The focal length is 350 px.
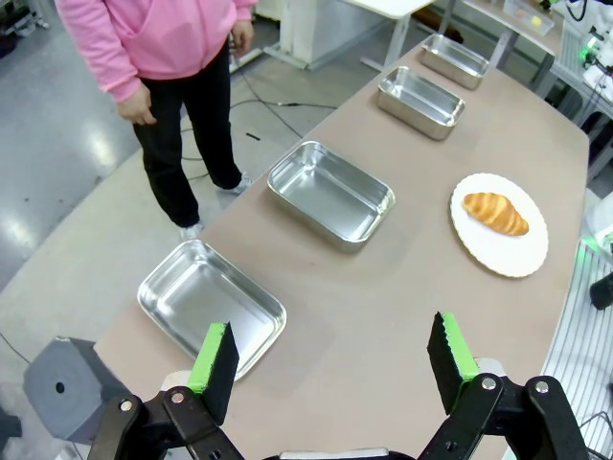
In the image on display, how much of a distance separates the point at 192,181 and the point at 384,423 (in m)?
1.532

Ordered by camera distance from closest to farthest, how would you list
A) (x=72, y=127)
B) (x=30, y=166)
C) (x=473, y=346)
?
(x=473, y=346)
(x=30, y=166)
(x=72, y=127)

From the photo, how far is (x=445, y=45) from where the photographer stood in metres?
0.838

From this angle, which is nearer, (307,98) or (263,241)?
(263,241)

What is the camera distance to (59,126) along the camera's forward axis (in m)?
1.840

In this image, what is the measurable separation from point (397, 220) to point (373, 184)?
77 millimetres

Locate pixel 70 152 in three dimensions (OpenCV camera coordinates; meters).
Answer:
(-1.441, -0.502, 1.737)

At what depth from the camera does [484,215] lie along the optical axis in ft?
1.851

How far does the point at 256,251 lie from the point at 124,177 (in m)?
1.498

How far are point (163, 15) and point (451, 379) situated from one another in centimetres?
79.6

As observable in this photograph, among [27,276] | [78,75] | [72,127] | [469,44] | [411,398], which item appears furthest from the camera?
[469,44]

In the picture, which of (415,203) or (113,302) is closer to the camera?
(415,203)

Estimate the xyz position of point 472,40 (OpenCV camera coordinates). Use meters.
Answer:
(1.521, -1.780, 2.578)

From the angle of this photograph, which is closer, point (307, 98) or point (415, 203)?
point (415, 203)

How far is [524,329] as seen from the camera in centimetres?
49.8

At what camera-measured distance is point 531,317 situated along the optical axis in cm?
50.9

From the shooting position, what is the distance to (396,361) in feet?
1.525

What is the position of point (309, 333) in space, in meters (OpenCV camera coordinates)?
(0.005, 0.138, 0.479)

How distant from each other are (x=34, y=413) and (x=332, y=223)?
1.610m

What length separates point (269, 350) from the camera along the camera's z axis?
46.2 cm

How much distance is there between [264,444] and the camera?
398 mm

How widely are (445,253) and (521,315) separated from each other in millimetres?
179

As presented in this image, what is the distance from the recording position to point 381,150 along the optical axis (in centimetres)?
65.3
